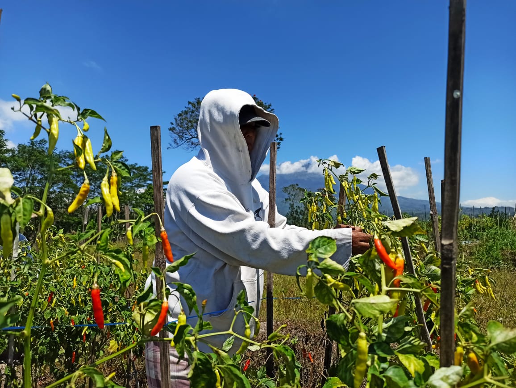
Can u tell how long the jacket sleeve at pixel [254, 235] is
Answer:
0.52 metres.
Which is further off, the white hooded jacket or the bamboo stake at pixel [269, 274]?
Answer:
The bamboo stake.
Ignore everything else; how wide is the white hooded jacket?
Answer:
0.63 metres.
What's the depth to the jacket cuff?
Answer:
1.53 metres.
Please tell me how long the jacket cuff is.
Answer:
0.13 metres.
